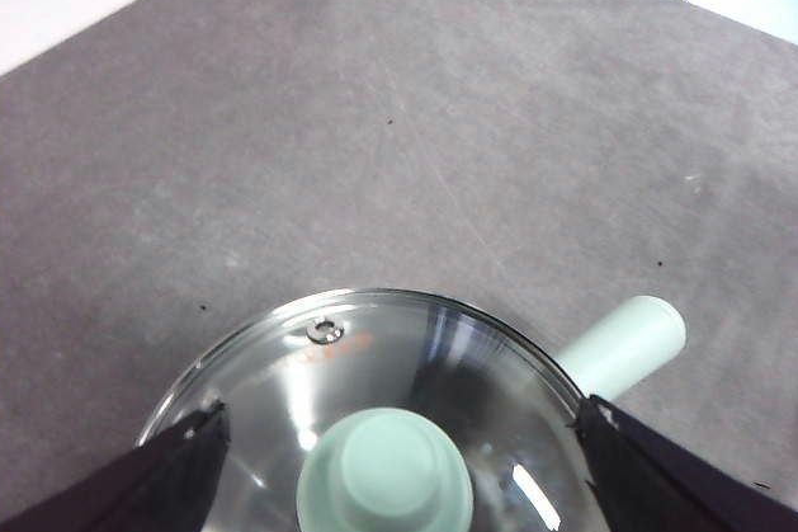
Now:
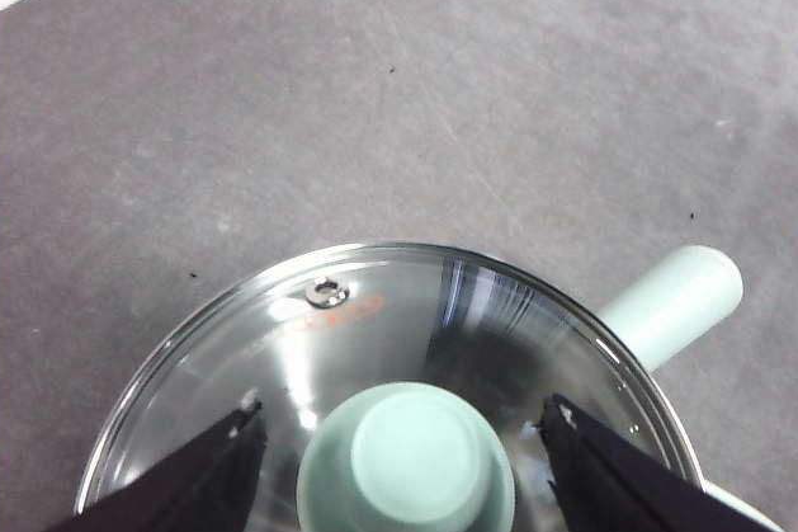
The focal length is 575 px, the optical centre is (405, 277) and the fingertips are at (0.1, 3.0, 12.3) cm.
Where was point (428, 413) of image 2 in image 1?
[402, 431]
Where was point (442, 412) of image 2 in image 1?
[413, 431]
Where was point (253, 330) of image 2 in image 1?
[261, 361]
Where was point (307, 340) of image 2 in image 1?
[307, 371]
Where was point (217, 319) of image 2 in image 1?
[232, 351]
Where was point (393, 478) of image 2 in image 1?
[373, 481]
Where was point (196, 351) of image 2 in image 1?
[213, 377]
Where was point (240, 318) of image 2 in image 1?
[250, 350]
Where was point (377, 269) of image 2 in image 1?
[369, 311]
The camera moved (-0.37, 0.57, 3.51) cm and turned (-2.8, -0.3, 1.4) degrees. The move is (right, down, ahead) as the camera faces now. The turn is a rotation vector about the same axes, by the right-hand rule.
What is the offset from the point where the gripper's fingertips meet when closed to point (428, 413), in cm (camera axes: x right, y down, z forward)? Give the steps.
In image 1: (402, 431)
Lens distortion: small
With the camera's turn undone = (402, 431) rotated by (2.8, 0.3, -1.4) degrees = (408, 401)
Parallax in x = 408 - 428 = -20 px
Pixels from centre = 408 - 405 = 3 px
Depth = (focal length * move right - pixels from centre * move ahead) / parallax = (575 * (-0.37) - 3 * 3.51) / (-20) = (-212.75 - 10.53) / (-20) = -223.28 / (-20) = 11.2 cm
Right of the camera = (x - centre x) * depth / focal length = (428 - 405) * 11.2 / 575 = 0.4 cm
Down from the camera = (y - centre y) * depth / focal length = (413 - 277) * 11.2 / 575 = 2.6 cm
Offset = (right, down, depth) - fingertips = (0.4, 2.6, 11.2) - (0.1, 3.0, 12.3) = (0.3, -0.4, -1.1) cm
Between the fingers? yes
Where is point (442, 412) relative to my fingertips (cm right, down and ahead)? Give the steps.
In image 1: (413, 431)
Lens distortion: small
With the camera's turn undone = (413, 431) rotated by (2.8, 0.3, -1.4) degrees = (419, 401)
Parallax in x = 419 - 442 = -23 px
Pixels from centre = 419 - 405 = 14 px
Depth = (focal length * move right - pixels from centre * move ahead) / parallax = (575 * (-0.37) - 14 * 3.51) / (-23) = (-212.75 - 49.14) / (-23) = -261.89 / (-23) = 11.4 cm
Right of the camera = (x - centre x) * depth / focal length = (442 - 405) * 11.4 / 575 = 0.7 cm
Down from the camera = (y - centre y) * depth / focal length = (412 - 277) * 11.4 / 575 = 2.7 cm
Offset = (right, down, depth) - fingertips = (0.7, 2.7, 11.4) - (0.1, 3.0, 12.3) = (0.6, -0.3, -0.9) cm
Between the fingers? yes
